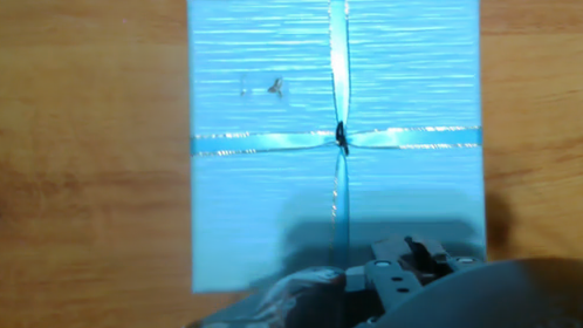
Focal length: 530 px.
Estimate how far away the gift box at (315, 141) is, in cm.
27.0
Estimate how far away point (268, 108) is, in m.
0.27
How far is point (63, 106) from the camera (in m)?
0.35
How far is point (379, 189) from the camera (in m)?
0.27
